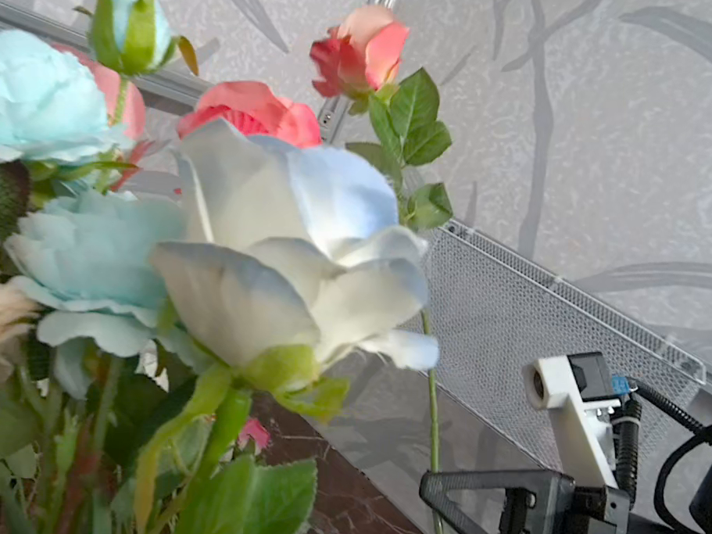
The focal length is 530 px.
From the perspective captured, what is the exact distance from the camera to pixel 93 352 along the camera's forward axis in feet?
0.526

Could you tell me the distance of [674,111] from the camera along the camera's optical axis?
0.698 meters

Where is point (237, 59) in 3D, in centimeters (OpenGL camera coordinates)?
(-16.3, 26.2, -69.5)

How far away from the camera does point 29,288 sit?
5.24 inches

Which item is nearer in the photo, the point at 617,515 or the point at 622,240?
the point at 617,515

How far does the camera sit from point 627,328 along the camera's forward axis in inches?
26.92

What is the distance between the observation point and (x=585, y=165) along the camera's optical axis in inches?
29.15

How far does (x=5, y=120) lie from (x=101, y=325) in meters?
0.058

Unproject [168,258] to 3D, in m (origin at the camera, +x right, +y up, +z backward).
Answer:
(-0.043, 0.002, -0.116)

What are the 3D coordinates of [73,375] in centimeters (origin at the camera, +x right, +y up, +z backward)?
(-8.9, -3.2, -15.4)

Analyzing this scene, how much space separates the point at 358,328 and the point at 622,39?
0.740m

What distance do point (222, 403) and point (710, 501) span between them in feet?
1.089

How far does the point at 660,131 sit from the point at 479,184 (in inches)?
8.75

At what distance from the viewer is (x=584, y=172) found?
2.434ft

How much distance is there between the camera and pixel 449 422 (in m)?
0.828

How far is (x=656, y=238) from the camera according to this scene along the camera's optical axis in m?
0.706

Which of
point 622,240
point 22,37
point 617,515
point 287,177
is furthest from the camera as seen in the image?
point 622,240

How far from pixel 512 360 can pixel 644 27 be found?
0.429 metres

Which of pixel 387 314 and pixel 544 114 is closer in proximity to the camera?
pixel 387 314

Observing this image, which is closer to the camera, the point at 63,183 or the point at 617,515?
the point at 63,183

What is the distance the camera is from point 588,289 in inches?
29.16

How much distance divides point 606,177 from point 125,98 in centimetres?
67.7

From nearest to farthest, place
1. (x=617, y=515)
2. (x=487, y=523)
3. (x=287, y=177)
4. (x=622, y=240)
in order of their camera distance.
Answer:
(x=287, y=177) → (x=617, y=515) → (x=487, y=523) → (x=622, y=240)
